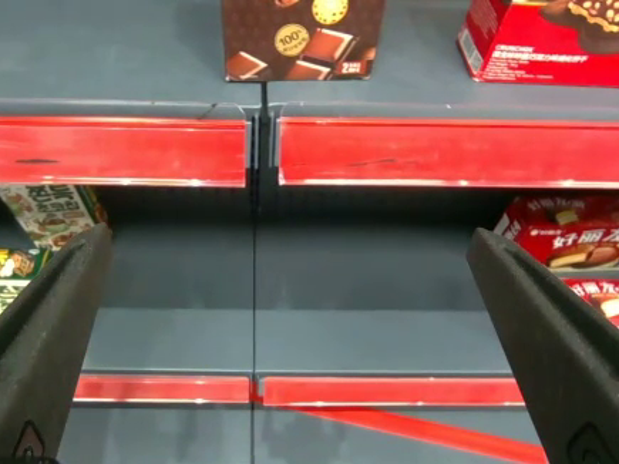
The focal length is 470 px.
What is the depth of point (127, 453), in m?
0.91
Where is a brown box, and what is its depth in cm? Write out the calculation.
Pixel: (295, 40)
Endpoints: (225, 40), (377, 40)
Apparent size = 377 - 225 = 152 px
Real size ~ 9.1 cm
Depth = focal length * real size / apparent size = 470 * 9.1 / 152 = 28.1 cm
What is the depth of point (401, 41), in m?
0.32
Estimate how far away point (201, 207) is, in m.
0.77
